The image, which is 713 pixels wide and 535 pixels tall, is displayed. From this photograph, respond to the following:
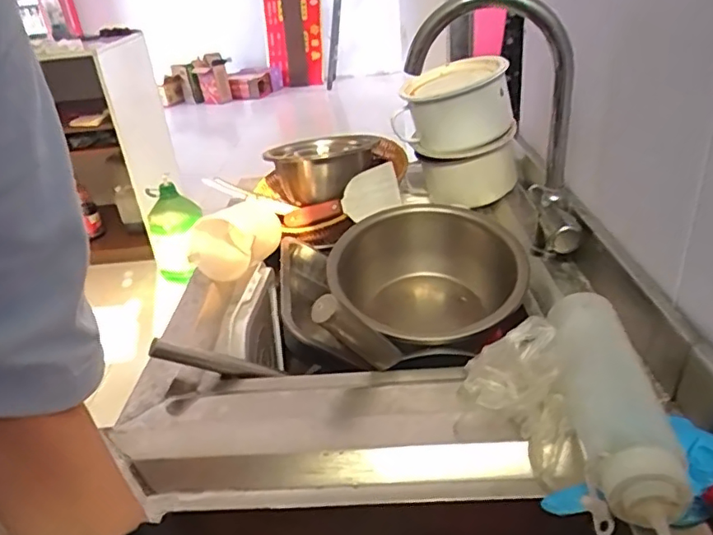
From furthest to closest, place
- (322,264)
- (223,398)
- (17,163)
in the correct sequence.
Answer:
(322,264), (223,398), (17,163)

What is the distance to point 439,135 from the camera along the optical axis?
3.035ft

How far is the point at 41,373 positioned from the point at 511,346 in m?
0.386

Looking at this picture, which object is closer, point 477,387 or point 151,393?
point 477,387

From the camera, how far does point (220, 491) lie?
1.600 ft

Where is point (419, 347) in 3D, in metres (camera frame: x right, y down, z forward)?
(0.071, 0.091, 0.645)

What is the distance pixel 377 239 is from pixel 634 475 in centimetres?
46.4

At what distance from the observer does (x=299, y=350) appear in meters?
0.879

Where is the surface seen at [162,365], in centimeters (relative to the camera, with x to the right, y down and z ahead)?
(-21.0, 10.6, 61.6)

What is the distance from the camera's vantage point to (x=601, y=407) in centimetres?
45.3

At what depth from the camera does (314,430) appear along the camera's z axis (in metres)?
0.521

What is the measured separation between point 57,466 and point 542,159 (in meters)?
0.872

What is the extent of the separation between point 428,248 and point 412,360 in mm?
218

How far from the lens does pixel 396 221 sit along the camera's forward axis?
787 millimetres

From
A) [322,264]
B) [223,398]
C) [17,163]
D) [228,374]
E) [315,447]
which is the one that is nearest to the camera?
[17,163]

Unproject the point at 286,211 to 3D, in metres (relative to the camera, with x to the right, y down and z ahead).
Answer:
(-0.113, -0.090, 0.911)

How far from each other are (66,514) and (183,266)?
2018mm

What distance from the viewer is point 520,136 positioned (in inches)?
40.48

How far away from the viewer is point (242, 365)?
63.2 cm

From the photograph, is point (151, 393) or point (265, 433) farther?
point (151, 393)

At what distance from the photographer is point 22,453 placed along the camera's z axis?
306mm

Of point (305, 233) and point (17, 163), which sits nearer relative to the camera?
point (17, 163)

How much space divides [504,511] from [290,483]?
0.182 metres
